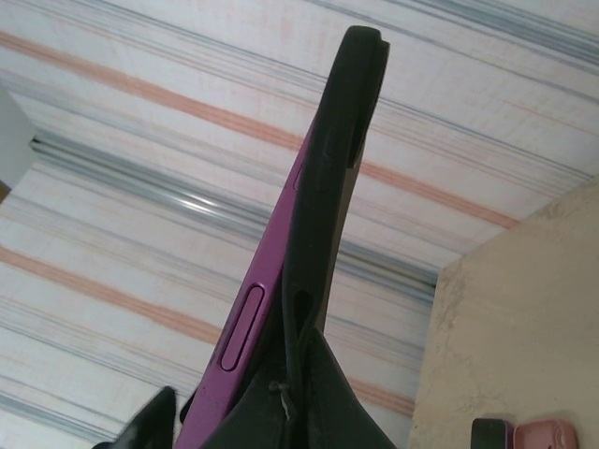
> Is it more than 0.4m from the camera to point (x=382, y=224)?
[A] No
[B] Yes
[B]
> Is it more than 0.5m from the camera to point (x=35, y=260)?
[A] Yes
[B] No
[A]
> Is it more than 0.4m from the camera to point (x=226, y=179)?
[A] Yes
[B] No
[A]
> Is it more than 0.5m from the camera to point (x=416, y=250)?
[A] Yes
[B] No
[A]
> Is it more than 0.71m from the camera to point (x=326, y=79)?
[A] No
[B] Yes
[A]
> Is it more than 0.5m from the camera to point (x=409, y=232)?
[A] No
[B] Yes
[B]
